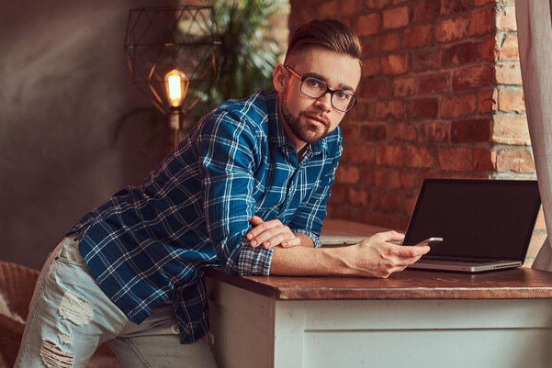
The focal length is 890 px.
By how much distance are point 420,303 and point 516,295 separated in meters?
0.21

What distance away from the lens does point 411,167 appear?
10.8ft

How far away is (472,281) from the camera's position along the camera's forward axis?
6.68ft

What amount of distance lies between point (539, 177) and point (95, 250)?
1.16m

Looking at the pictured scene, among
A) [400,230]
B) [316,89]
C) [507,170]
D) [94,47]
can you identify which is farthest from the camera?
[94,47]

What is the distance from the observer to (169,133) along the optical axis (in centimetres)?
573

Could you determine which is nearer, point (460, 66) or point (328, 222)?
point (460, 66)

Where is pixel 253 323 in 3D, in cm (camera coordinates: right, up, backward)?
(-5, -31, -199)

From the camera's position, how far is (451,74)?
306 cm

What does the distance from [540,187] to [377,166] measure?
1248 millimetres

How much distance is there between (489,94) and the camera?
283 centimetres

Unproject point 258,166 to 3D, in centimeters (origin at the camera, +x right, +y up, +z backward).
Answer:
(-4, 4, -219)

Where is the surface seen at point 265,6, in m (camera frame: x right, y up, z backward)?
(-0.07, 1.14, -5.76)

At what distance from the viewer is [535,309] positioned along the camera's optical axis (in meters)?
2.03

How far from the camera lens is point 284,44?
622cm

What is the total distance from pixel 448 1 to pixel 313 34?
3.49 ft

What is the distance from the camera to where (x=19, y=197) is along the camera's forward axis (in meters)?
5.48

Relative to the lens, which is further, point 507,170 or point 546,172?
point 507,170

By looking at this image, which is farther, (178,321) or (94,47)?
(94,47)

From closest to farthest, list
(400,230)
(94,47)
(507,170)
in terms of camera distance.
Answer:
(507,170) → (400,230) → (94,47)

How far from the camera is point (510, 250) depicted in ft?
7.84

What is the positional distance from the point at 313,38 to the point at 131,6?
12.2 feet

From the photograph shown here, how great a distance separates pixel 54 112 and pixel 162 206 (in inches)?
136
